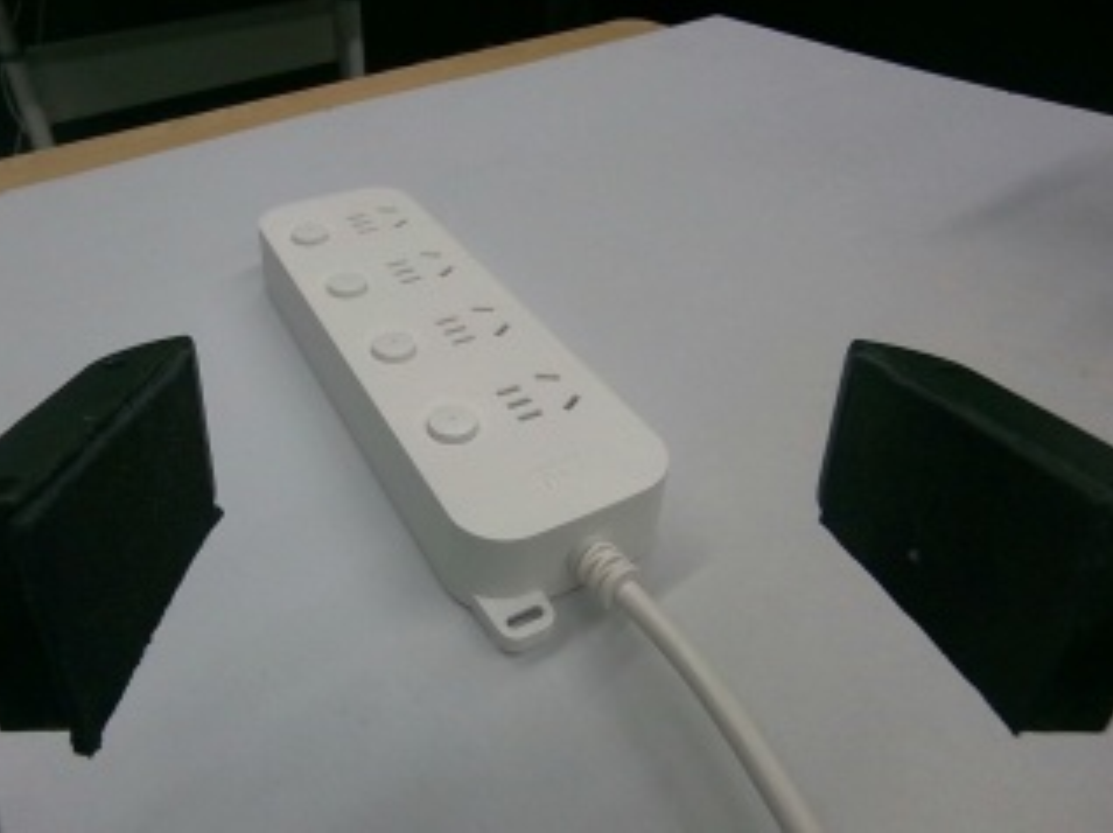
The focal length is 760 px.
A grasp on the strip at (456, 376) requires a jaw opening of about 7.6 cm.
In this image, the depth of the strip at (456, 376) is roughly 24.1 cm.
